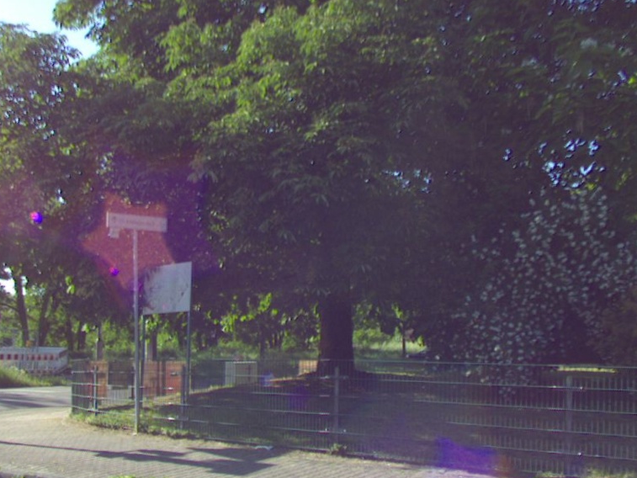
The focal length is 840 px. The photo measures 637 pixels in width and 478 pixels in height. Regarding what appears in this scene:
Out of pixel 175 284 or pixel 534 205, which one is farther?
pixel 175 284

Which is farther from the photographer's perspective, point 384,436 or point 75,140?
point 75,140

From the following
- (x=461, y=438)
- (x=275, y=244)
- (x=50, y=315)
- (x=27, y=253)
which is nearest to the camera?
(x=461, y=438)

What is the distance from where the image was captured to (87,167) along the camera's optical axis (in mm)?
14458

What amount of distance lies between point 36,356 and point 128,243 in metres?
25.4

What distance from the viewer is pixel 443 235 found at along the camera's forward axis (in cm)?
1241

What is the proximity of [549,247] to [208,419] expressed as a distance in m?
5.19

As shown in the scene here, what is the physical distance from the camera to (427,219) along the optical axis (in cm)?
1234

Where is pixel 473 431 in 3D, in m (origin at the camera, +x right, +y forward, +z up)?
(1.72, 9.71, -2.12)

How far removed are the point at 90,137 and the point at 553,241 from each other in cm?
710

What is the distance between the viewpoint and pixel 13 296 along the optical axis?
187 feet

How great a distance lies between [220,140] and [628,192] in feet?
18.3

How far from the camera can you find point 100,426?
10615 millimetres

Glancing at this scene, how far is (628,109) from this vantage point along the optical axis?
12354 mm

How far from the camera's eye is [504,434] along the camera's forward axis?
30.6 feet

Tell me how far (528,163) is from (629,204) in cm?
145

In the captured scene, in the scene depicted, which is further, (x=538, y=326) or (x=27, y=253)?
(x=27, y=253)

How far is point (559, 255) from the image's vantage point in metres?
11.8

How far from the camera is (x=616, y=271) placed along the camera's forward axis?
11.7 m

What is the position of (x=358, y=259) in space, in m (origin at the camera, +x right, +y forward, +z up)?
(0.53, 11.93, -0.29)

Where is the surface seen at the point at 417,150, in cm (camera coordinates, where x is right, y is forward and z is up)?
(147, 1351, 130)

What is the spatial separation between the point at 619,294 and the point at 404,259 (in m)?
3.70

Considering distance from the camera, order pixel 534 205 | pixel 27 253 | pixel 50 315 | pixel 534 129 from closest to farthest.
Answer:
pixel 534 205 < pixel 534 129 < pixel 27 253 < pixel 50 315
